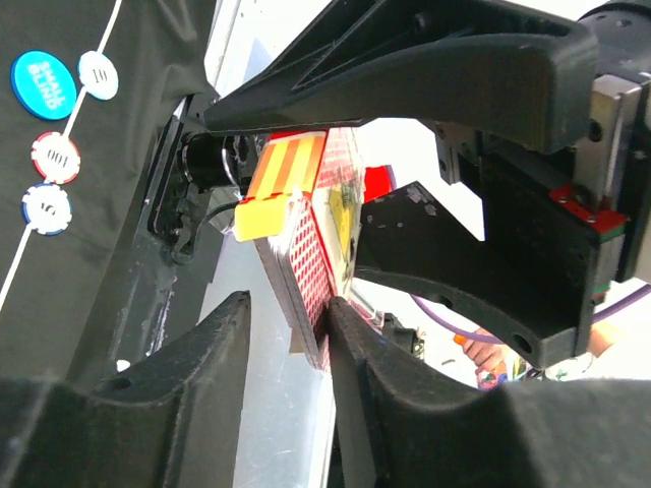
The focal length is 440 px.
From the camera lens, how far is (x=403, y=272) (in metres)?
0.171

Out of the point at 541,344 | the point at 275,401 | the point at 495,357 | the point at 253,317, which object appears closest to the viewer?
the point at 541,344

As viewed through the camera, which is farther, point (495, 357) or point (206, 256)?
point (495, 357)

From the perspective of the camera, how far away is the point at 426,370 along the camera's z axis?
83mm

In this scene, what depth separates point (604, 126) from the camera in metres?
0.104

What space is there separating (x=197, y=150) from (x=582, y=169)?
0.397 metres

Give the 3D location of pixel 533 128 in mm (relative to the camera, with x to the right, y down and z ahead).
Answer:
(43, -24, 94)

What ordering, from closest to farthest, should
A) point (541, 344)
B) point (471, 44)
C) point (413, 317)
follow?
point (471, 44) < point (541, 344) < point (413, 317)

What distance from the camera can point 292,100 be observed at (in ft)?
0.457

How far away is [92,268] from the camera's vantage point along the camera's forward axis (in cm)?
35.9

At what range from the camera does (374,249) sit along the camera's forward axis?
0.182 metres

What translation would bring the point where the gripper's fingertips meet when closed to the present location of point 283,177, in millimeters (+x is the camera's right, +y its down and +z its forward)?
(1, -39, -21)

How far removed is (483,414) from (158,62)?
47.5 cm

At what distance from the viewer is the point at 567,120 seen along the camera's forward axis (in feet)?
0.295

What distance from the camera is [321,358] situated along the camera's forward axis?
0.467ft

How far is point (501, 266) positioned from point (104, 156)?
34.5cm

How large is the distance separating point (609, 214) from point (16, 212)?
350 mm

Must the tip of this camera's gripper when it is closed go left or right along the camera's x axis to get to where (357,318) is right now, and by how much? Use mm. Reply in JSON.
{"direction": "right", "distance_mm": 22}

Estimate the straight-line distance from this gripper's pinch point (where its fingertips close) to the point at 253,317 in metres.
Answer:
0.463

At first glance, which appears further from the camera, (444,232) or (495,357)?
(495,357)

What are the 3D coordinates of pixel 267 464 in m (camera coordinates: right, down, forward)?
(-0.083, 0.313, 0.615)

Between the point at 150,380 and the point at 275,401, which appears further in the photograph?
the point at 275,401

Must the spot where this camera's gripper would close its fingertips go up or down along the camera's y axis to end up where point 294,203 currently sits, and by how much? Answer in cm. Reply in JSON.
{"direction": "up", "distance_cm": 3.0}

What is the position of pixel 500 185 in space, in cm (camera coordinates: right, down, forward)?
(5.6, -1.9, 14.6)

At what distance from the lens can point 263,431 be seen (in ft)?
2.002

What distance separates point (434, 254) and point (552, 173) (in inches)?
2.09

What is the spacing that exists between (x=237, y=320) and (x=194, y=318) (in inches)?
15.50
